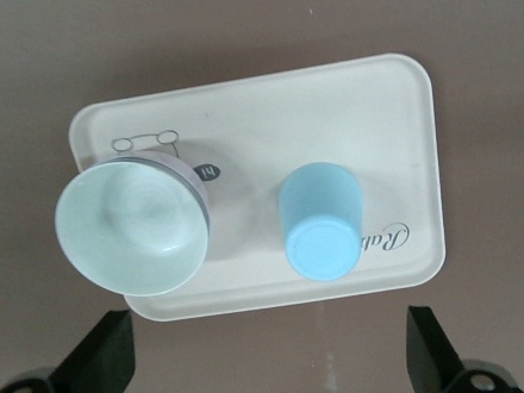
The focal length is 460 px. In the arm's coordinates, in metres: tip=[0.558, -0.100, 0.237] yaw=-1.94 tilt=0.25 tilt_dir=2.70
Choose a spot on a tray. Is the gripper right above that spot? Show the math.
Tray: at (274, 118)
Going straight down, the gripper lands at: (293, 120)
Error right in the picture ~ -0.016 m
Error up in the picture ~ 0.001 m
Picture right, in the arm's axes = (cos(yaw), sin(yaw)) = (cos(-1.94), sin(-1.94)) = (-0.361, -0.933)
Picture up, in the arm's axes = (-sin(yaw), cos(yaw)) = (0.933, -0.361)
Move = error right * picture right + error up * picture up = -0.016 * (-0.361, -0.933) + 0.001 * (0.933, -0.361) = (0.007, 0.015) m
Goal = tip + move = (0.558, -0.100) + (0.007, 0.015) = (0.565, -0.085) m
Length of the move = sqrt(0.007**2 + 0.015**2) = 0.017 m
Lined up (within 0.02 m)? 0.017 < 0.02, so yes
